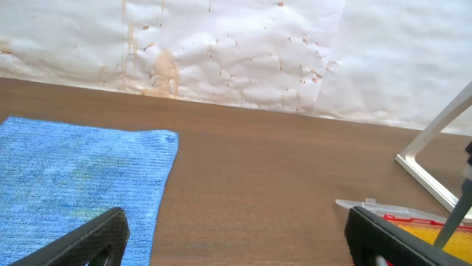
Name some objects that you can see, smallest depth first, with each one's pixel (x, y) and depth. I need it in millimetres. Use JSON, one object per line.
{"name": "blue cloth", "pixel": [55, 178], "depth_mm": 314}
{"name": "white metal stand", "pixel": [463, 100], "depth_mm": 383}

